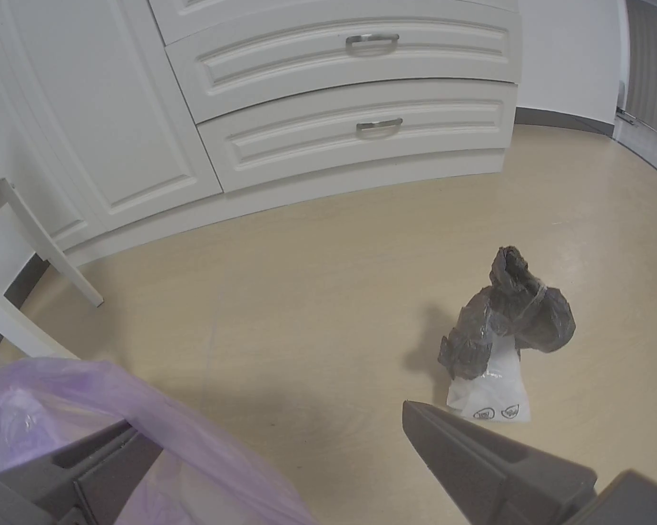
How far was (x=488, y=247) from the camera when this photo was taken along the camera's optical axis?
1.476 feet

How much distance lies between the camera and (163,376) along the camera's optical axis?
1.023 feet

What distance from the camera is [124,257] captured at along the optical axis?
0.597 metres

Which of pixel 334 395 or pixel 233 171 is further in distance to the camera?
pixel 233 171

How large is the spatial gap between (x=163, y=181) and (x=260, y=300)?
41.3cm

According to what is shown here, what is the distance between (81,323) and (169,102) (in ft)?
1.887

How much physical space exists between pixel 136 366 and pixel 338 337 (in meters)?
0.358

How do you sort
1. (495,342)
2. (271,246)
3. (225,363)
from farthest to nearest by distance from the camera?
(271,246) > (225,363) > (495,342)

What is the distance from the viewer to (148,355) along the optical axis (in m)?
0.342

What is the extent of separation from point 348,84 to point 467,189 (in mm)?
393

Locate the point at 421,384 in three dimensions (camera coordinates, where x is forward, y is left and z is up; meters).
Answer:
(0.285, -0.122, -0.149)

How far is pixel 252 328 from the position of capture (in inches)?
14.68

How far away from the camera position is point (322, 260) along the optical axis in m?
0.475

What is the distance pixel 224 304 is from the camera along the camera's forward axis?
0.417 metres

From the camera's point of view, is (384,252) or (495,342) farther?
(384,252)

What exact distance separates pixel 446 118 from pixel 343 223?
1.212 feet

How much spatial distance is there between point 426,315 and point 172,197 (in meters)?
0.634

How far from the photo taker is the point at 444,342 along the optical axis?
241 mm

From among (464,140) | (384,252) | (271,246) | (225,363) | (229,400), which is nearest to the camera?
(229,400)

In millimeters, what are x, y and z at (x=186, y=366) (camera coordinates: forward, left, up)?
(326, 222, -164)

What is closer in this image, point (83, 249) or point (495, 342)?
point (495, 342)

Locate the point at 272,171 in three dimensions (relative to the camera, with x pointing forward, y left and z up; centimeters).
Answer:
(57.1, 13.0, 22.2)

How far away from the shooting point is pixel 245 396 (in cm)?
28.9
